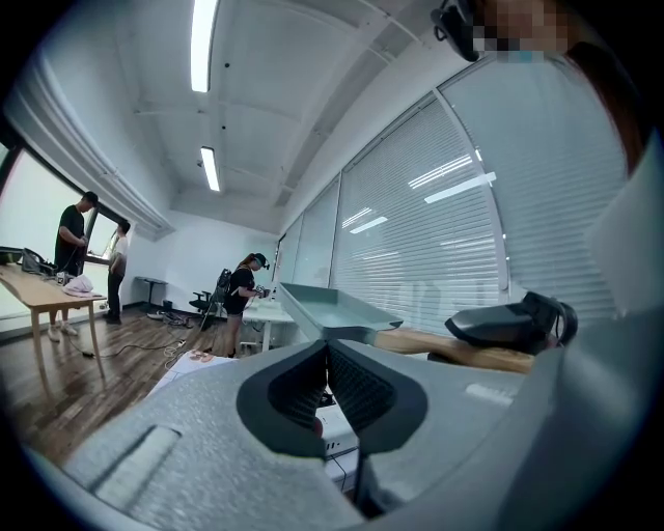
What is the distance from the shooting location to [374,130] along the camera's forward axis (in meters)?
1.108

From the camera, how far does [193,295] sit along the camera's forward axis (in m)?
3.230

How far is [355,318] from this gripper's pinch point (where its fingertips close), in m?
0.187

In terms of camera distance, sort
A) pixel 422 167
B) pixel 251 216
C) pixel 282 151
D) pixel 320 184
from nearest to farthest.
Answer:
pixel 422 167
pixel 320 184
pixel 282 151
pixel 251 216

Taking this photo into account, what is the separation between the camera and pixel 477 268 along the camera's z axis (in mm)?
434

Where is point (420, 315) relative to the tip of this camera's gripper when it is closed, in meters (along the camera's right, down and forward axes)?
(0.376, 0.169, 0.493)

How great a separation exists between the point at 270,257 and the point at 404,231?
4.096 m

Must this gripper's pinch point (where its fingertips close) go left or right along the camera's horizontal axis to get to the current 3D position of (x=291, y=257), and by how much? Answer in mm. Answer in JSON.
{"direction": "left", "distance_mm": 697}

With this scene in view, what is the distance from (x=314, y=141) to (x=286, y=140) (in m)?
0.493

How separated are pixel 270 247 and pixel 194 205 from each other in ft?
8.004

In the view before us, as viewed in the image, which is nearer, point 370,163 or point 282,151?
point 370,163

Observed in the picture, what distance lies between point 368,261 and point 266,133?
2.819 m

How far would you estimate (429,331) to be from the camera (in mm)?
551

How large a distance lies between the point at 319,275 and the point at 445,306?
44.88 inches

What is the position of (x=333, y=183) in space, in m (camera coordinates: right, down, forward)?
(0.027, -0.921, 1.659)

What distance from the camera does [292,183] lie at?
3481 millimetres

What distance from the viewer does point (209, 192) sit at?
3468 mm

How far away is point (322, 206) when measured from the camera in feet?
5.911

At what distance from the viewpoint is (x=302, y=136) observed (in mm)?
2059

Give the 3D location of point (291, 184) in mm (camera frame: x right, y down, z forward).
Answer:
(-976, -1956, 3517)

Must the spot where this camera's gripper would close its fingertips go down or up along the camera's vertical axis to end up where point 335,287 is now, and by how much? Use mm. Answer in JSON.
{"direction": "down", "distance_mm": 132}

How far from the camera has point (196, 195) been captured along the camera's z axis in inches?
130.06

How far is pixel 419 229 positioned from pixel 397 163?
0.516 m

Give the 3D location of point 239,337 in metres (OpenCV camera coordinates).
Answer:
(-1.977, 1.583, 2.917)

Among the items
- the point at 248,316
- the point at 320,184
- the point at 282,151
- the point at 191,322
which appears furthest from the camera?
the point at 191,322

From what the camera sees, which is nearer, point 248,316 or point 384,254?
point 384,254
